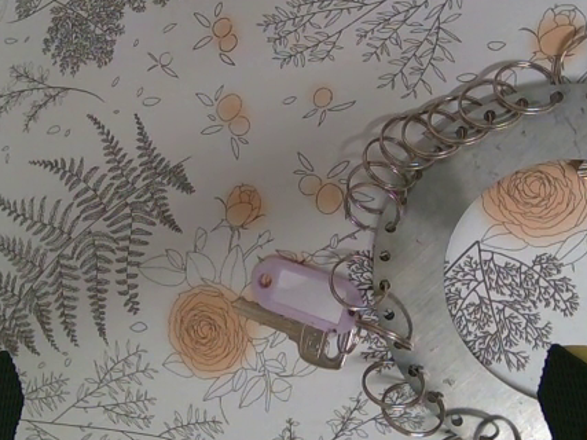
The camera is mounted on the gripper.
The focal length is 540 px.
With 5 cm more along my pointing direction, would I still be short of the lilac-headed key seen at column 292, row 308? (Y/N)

Y

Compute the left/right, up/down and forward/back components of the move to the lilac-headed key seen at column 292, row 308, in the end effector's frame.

right 0.8 cm / down 7.3 cm / forward 10.7 cm

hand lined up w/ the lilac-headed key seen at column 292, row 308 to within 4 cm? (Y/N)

N

